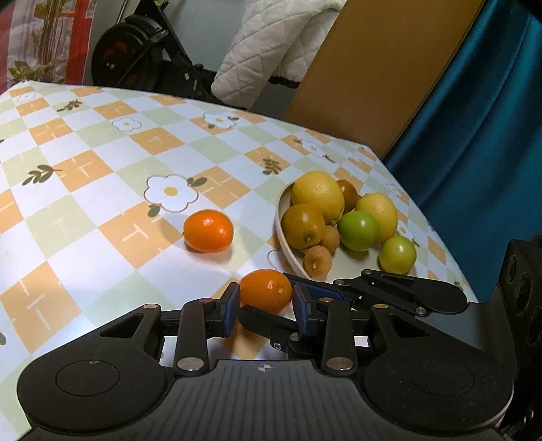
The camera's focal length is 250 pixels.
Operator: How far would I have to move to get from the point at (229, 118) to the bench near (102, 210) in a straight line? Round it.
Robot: 29 centimeters
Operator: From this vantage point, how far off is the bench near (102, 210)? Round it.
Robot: 19 centimeters
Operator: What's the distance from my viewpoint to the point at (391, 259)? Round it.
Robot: 27 centimeters
